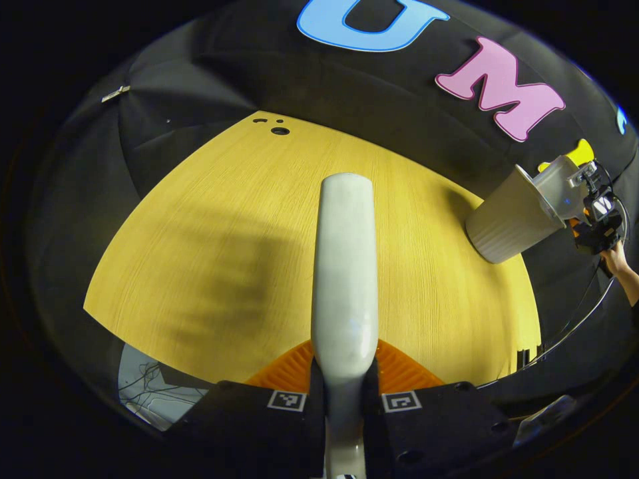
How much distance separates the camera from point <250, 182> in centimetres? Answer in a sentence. The z-distance from the camera to point <250, 182> is 38.0 centimeters.
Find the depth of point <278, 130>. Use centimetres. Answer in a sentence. Point <278, 130> lies at roughly 52.0 centimeters from the camera.
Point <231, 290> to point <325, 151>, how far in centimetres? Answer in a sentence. The actual distance between point <231, 290> and point <325, 151> is close to 43.6 centimeters.
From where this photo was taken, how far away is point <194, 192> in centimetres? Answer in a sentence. Point <194, 192> has a depth from the camera of 33.2 centimeters.
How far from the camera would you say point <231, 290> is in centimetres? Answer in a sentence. The depth of point <231, 290> is 26.1 centimeters.
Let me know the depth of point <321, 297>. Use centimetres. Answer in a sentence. From the viewpoint of this photo, point <321, 297> is 11.1 centimeters away.
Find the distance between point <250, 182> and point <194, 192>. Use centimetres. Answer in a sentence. distance from point <250, 182> to point <194, 192> is roughly 11.2 centimeters
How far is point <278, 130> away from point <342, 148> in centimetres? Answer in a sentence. Measured point to point, point <278, 130> and point <342, 148> are 19.1 centimeters apart.
